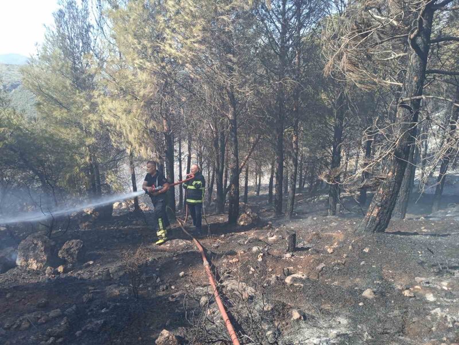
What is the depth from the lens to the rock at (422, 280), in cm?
494.1
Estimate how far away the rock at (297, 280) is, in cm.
541.8
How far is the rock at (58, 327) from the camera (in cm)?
426.6
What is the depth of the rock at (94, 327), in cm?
443.4
